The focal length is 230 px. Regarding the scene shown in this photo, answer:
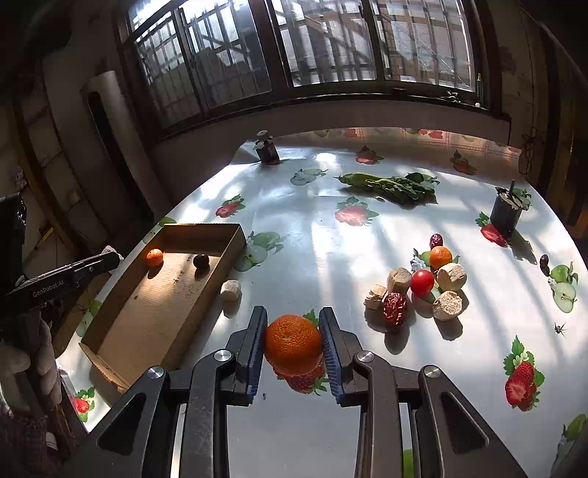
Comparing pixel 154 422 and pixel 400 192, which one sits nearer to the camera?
pixel 154 422

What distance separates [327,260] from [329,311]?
0.653 ft

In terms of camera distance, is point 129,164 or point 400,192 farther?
point 129,164

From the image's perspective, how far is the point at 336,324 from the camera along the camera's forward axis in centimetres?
10.2

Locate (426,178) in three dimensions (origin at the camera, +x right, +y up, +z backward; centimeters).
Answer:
(30.3, 16.8, -41.8)

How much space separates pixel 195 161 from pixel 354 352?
1.896 metres

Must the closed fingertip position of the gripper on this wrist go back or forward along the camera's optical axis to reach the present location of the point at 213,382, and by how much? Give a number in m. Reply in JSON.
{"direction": "back", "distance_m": 0.066}

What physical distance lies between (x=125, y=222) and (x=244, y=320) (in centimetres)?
204.7

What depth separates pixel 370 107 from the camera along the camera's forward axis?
952mm

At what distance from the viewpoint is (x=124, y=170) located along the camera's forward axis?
4.614 ft

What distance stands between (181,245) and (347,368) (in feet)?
1.357

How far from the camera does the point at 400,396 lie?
0.204 feet

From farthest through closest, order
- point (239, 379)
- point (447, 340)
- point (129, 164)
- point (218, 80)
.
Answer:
point (129, 164) > point (218, 80) > point (447, 340) > point (239, 379)

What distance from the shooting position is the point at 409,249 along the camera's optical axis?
0.954 ft

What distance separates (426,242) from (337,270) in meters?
0.145

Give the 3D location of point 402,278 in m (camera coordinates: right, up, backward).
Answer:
(0.122, -0.027, -0.225)

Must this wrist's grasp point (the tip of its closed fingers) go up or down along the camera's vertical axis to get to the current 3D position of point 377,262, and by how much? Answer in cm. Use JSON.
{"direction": "up", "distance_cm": 2.5}

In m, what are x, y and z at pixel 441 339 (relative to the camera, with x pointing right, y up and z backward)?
(0.163, -0.093, -0.190)

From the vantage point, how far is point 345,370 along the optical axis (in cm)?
7.4

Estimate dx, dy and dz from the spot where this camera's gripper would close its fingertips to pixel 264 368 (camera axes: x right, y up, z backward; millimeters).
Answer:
(-29, -86, -88)

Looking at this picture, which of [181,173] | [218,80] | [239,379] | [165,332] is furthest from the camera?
[181,173]

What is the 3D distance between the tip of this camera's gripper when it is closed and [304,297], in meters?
0.146

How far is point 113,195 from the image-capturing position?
4.876ft

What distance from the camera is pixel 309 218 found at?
15.25 inches

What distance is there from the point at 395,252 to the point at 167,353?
318 millimetres

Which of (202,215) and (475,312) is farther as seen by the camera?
(202,215)

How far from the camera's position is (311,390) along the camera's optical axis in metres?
0.191
